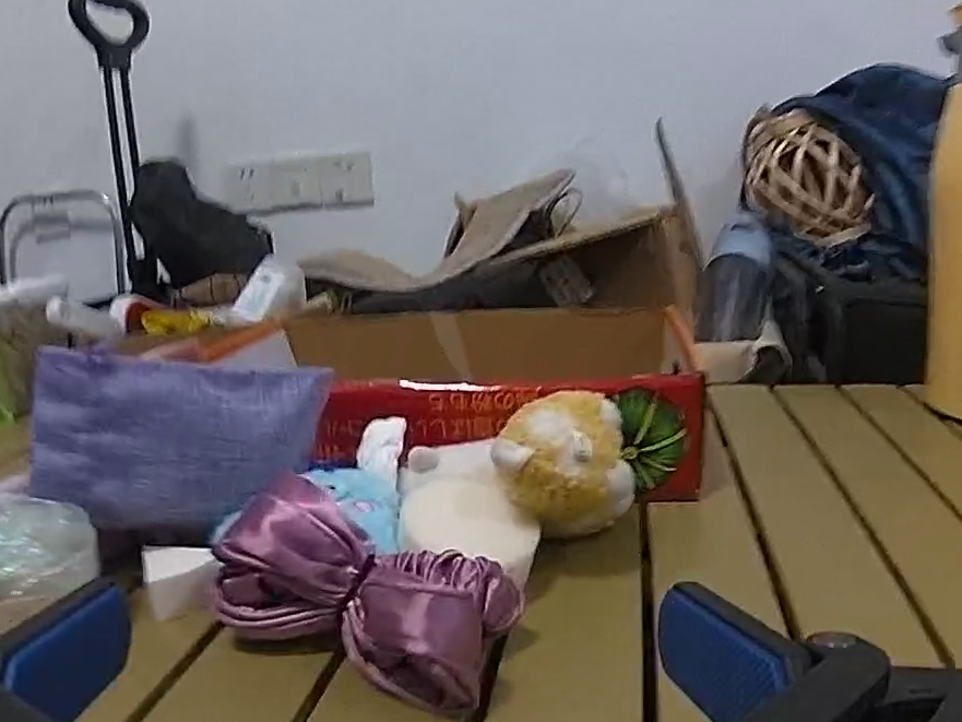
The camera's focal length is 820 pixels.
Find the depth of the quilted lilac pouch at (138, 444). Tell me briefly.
34.7 centimeters, roughly.

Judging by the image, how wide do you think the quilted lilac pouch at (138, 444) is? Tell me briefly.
7.6 centimeters wide.

